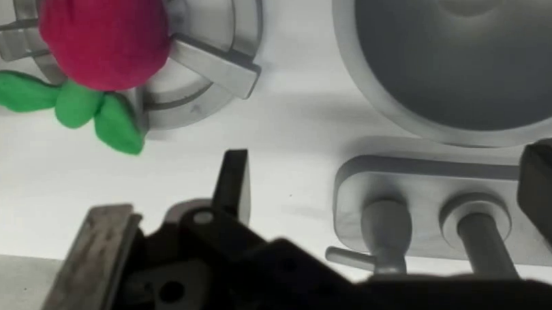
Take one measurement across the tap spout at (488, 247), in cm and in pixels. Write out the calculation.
True size ≈ 1.9 cm
Opposite edges: (468, 256), (503, 241)
Apparent size = √((503 - 468)² + (256 - 241)²) = 38 px
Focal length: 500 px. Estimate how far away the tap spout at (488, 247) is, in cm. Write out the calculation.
Depth = focal length · true size / apparent size = 500 · 1.9 / 38 = 25.0 cm
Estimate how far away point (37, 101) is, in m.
0.25
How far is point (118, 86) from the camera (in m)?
0.24
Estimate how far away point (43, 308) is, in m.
0.09
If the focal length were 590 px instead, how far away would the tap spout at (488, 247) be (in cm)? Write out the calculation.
Depth = focal length · true size / apparent size = 590 · 1.9 / 38 = 29.5 cm
